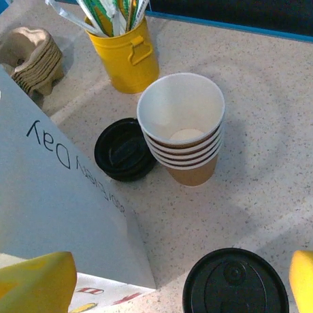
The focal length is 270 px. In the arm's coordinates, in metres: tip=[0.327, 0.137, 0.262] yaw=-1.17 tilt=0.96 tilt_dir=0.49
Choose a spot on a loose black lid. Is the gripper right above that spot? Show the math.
Loose black lid: at (124, 150)
Where the gripper would land: (204, 290)
Gap right in the picture ≈ -0.111 m
Gap up in the picture ≈ 0.192 m
Picture right, in the arm's axes = (cos(yaw), sin(yaw)) = (cos(-1.17), sin(-1.17)) = (0.390, -0.921)
Picture up, in the arm's axes = (-sin(yaw), cos(yaw)) = (0.921, 0.390)
Move = gap right × picture right + gap up × picture up = -0.111 × (0.390, -0.921) + 0.192 × (0.921, 0.390) = (0.134, 0.177) m
Target = tip + move = (0.327, 0.137) + (0.134, 0.177) = (0.461, 0.314) m
Distance to move = √(0.134² + 0.177²) = 0.222 m
Lined up (within 0.02 m)? 0.222 ≥ 0.02, so no
